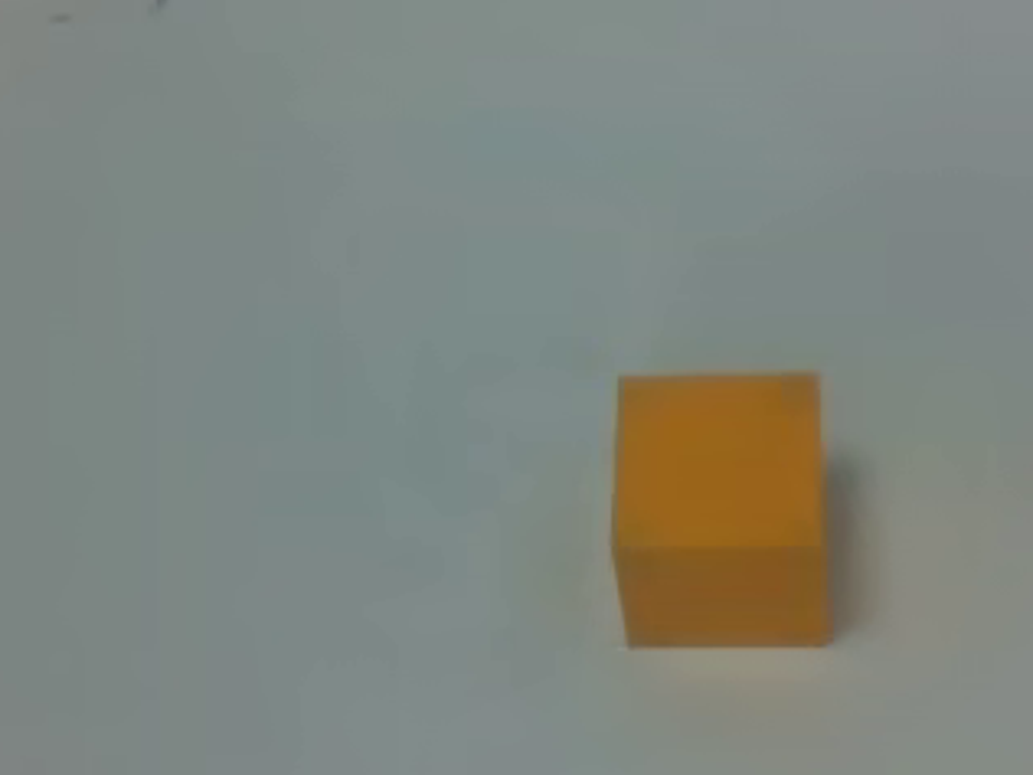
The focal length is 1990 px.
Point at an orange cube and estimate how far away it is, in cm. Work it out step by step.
Location: (717, 462)
Opposite edges: (717, 379), (723, 647)
Apparent size = √((723 − 717)² + (647 − 379)²) = 268 px
Physical size ≈ 5.4 cm
Depth = focal length × physical size ÷ apparent size = 1990 × 5.4 ÷ 268 = 40.1 cm
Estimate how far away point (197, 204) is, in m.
0.497
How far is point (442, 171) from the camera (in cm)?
49.4
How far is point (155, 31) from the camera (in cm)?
54.0
